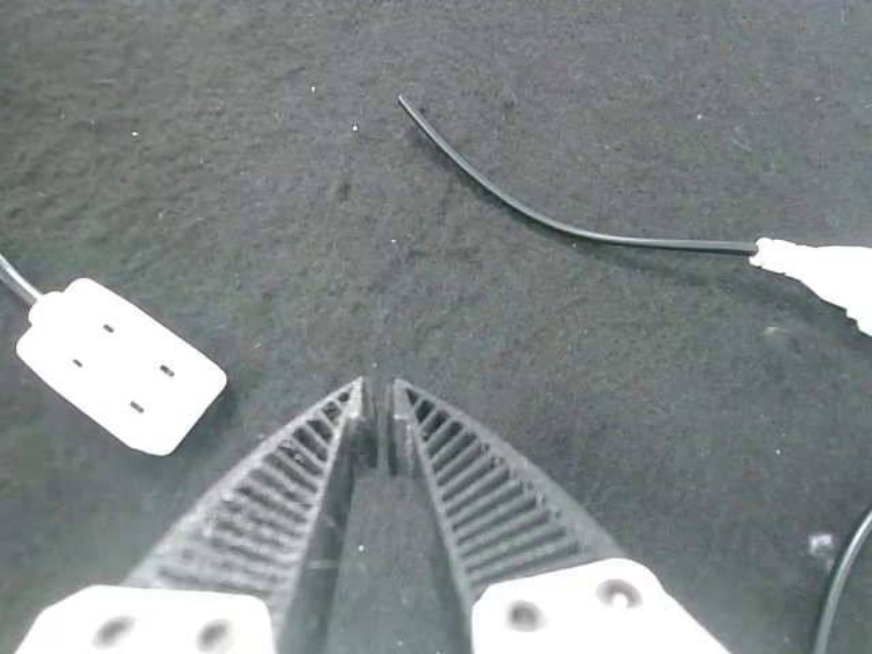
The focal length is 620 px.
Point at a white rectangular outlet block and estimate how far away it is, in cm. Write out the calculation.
Location: (124, 363)
Edges: (37, 303), (195, 422)
Apparent span = √((195 − 37)² + (422 − 303)²) = 198 px
Physical span ≈ 5.6 cm
Distance from the camera = focal length × physical span / apparent span = 620 × 5.6 / 198 = 17.5 cm
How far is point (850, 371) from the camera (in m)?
0.186
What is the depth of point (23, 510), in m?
0.171
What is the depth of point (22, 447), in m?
0.177
